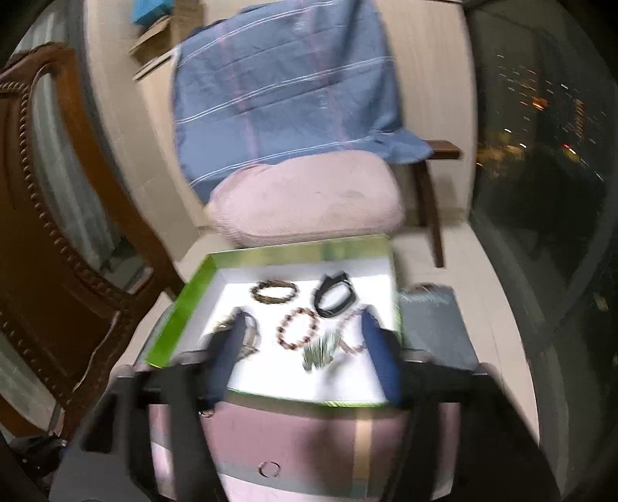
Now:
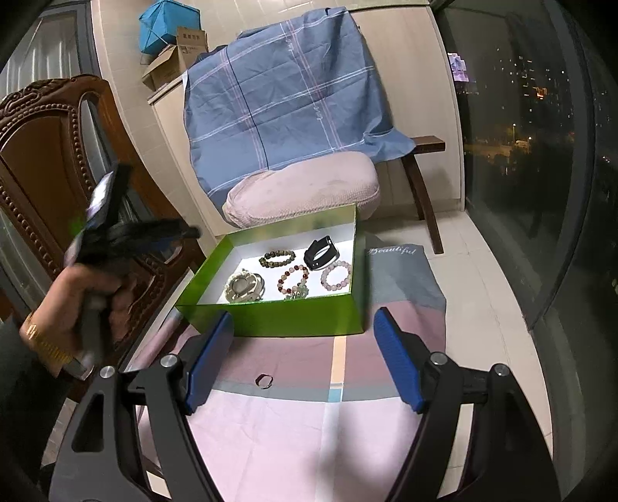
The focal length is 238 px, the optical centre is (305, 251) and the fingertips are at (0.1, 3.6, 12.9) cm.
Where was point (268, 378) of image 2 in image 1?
[274, 466]
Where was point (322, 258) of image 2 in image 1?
[336, 304]
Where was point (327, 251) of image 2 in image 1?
[343, 295]
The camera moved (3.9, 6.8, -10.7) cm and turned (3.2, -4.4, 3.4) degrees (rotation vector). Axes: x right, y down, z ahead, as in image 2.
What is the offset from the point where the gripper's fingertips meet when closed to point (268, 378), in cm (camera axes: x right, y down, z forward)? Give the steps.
In image 1: (274, 466)
Lens distortion: too large to triangulate
Depth ~ 26.0 cm
Right of the camera ~ -4.5 cm
Down from the camera ~ 15.6 cm
From the fingertips = (right, down, depth) - fingertips = (-4.5, 15.6, 26.0) - (0.1, 3.6, 12.9) = (-4.6, 12.0, 13.1) cm
Between the fingers? no
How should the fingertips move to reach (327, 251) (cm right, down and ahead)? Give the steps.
In image 1: (343, 295)
Lens distortion: small
With the camera's turn undone = (343, 295) rotated by (-3.2, 4.4, -3.4) degrees = (366, 307)
Shift in y = 307 - 251 = 56 px
Pixels from centre = 307 - 251 = 56 px
Depth = (focal length * move down - pixels from centre * move ahead) / shift = (238 * 6.8 - 56 * (-10.7)) / 56 = (1618.4 - (-599.2)) / 56 = 2217.6 / 56 = 39.6 cm
Right of the camera = (x - centre x) * depth / focal length = (327 - 305) * 39.6 / 238 = 3.7 cm
Down from the camera = (y - centre y) * depth / focal length = (251 - 251) * 39.6 / 238 = 0.0 cm
From the fingertips = (right, down, depth) - fingertips = (3.7, 0.0, 39.6) - (0.1, 3.6, 12.9) = (3.6, -3.6, 26.7) cm
Between the fingers? no
